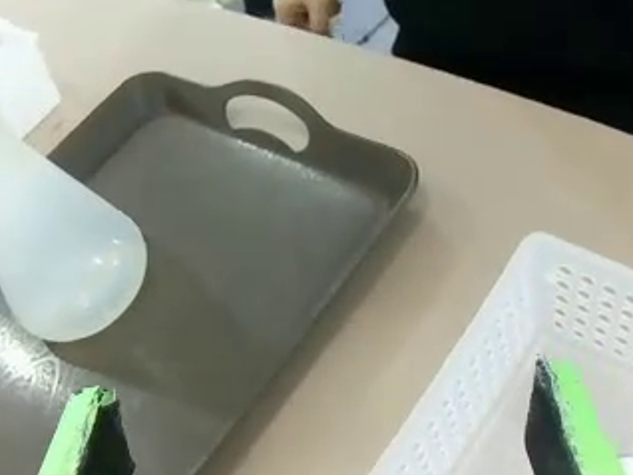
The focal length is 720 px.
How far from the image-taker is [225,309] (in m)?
0.449

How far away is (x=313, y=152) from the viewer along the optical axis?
0.499m

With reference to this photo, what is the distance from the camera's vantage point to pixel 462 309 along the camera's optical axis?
411mm

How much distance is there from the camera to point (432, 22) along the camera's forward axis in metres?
0.603

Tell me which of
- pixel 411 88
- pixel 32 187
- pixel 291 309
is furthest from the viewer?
pixel 411 88

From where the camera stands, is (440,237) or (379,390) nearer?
(379,390)

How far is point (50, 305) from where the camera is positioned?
1.415 feet

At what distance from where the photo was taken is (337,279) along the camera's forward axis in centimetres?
44.3

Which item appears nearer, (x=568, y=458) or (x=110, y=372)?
(x=568, y=458)

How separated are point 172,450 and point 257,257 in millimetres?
137

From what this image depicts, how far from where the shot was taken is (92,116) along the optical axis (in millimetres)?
562

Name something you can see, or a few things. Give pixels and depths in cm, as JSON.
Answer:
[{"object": "flask", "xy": [46, 245], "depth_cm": 40.6}]

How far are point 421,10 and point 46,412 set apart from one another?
0.443m

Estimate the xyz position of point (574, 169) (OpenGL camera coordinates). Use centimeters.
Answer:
(16.8, 4.4, -45.0)

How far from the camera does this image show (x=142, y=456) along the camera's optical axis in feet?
1.317

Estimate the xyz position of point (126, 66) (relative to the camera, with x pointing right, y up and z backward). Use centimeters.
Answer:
(-17.8, 16.0, -64.7)

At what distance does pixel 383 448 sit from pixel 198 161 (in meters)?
0.267

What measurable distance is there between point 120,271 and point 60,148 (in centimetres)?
15.5
